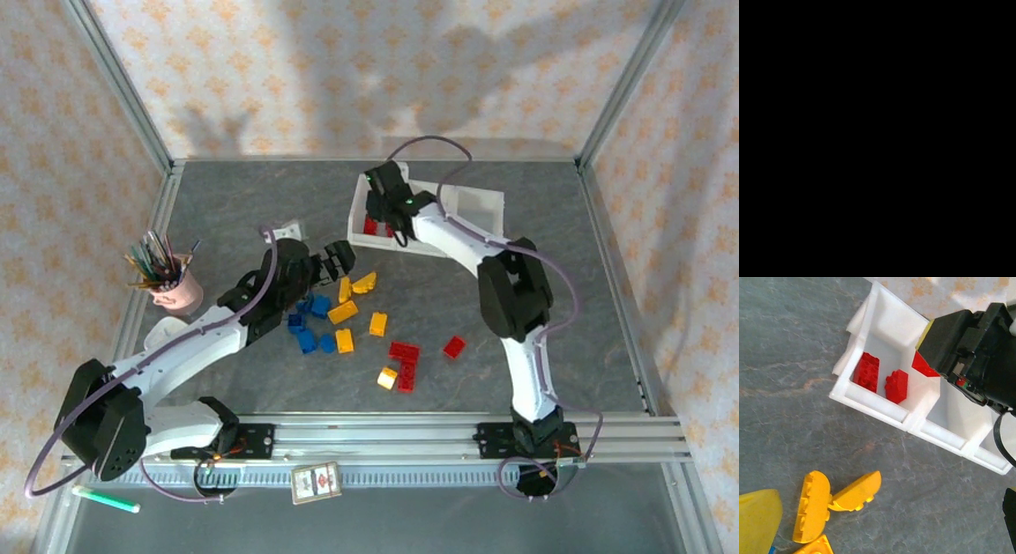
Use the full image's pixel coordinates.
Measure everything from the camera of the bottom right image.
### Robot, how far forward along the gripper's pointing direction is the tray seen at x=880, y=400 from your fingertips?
about 0.202 m

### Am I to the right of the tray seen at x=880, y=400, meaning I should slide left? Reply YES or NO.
YES

